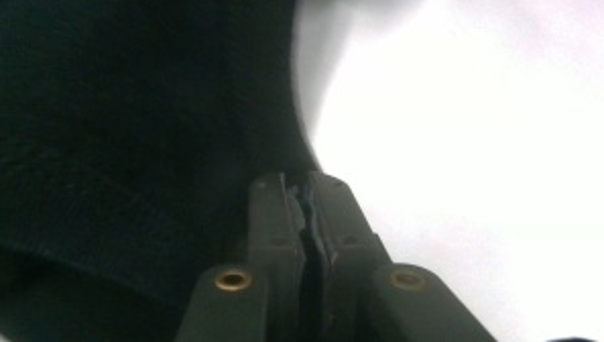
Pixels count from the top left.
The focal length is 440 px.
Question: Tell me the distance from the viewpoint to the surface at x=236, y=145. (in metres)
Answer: 0.129

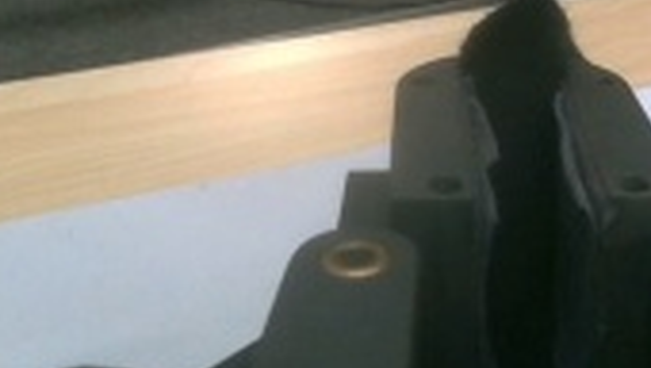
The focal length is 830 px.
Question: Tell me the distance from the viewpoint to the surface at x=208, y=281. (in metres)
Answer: 0.345

